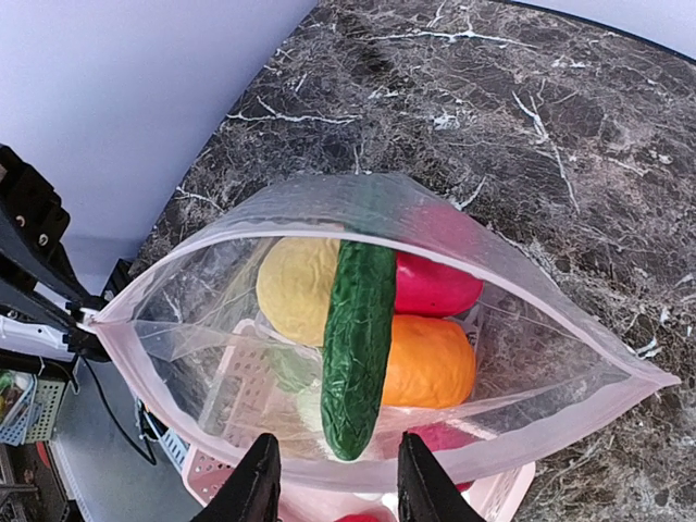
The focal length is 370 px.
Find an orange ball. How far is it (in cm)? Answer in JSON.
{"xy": [431, 367], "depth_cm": 19.4}
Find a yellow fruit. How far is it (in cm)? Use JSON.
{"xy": [298, 269], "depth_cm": 21.5}
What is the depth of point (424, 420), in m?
0.20
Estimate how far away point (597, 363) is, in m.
0.27
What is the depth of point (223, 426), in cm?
12.8
